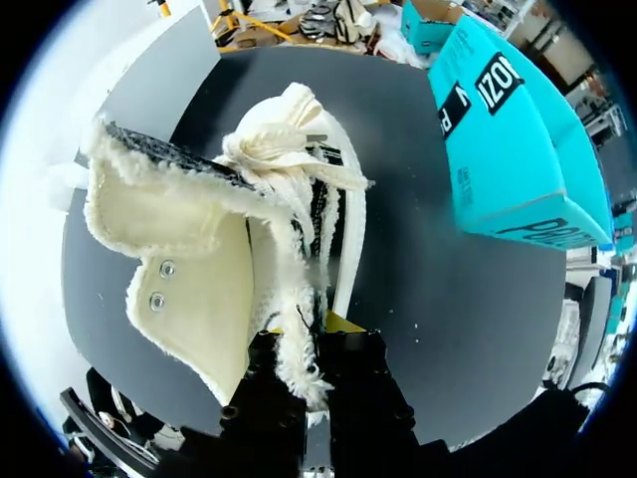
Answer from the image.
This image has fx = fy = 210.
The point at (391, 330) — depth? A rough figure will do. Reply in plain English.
Estimated at 20 centimetres.
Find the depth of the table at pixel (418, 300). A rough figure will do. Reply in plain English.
I'd estimate 21 centimetres.
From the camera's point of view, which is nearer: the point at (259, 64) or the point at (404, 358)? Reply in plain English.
The point at (404, 358), it seems.
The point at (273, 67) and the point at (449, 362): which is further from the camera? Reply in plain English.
The point at (273, 67) is further away.
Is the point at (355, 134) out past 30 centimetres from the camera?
No.
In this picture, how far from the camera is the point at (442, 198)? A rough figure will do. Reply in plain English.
The depth is 22 centimetres.
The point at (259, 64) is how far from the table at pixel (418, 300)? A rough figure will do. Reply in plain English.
My estimate is 42 centimetres.
